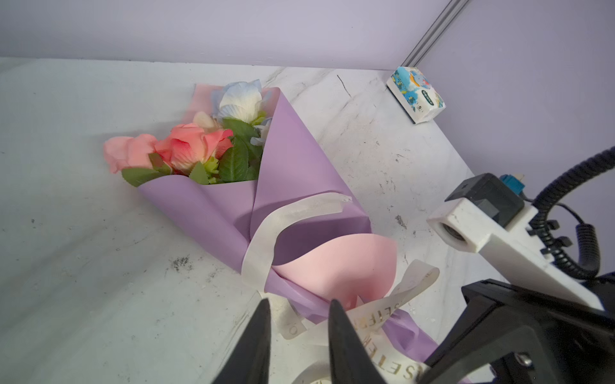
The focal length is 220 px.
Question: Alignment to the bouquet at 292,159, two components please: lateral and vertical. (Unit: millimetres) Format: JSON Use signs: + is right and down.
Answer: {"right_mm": -8, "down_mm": -6}

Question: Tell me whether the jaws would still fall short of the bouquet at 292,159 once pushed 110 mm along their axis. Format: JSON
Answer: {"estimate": true}

